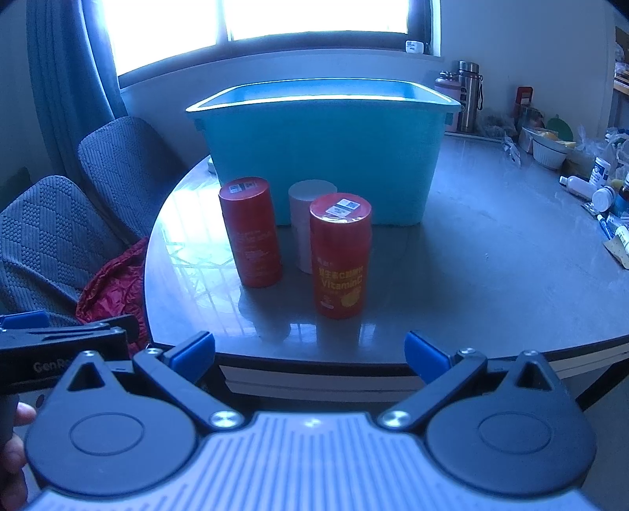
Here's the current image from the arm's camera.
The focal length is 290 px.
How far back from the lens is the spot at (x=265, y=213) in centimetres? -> 26.3 cm
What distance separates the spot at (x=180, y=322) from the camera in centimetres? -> 28.3 cm
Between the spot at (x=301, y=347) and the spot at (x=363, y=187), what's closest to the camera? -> the spot at (x=301, y=347)
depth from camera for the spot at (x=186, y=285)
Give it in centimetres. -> 32.6 cm
